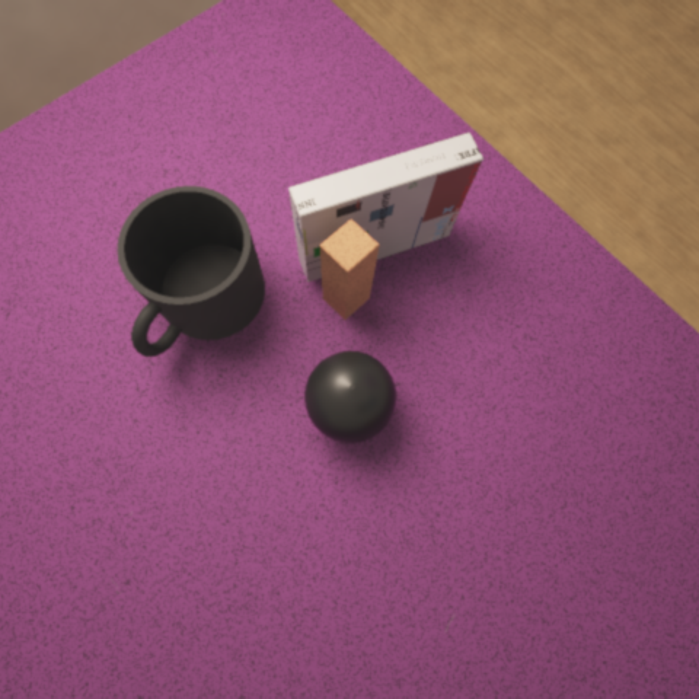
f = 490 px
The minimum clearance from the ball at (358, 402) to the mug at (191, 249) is 69 mm.
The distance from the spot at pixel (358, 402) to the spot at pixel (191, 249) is 198 mm.
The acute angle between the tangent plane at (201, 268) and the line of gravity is 90°.
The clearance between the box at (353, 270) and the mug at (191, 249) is 46 mm.
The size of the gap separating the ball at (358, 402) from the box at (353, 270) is 35 mm.
